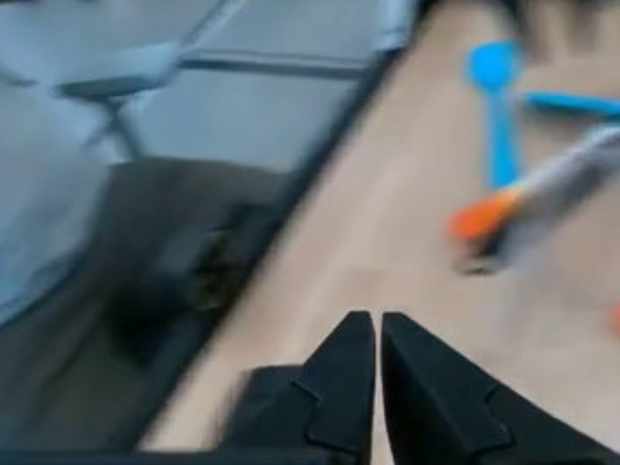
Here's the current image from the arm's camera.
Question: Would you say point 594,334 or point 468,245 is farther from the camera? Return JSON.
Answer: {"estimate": "point 468,245"}

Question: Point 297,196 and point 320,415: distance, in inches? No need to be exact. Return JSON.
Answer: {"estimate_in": 16}

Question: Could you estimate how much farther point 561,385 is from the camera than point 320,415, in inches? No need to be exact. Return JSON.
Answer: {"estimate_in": 10}

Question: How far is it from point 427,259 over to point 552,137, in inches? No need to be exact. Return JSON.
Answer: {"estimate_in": 6}

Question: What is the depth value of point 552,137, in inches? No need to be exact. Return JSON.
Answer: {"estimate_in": 17}

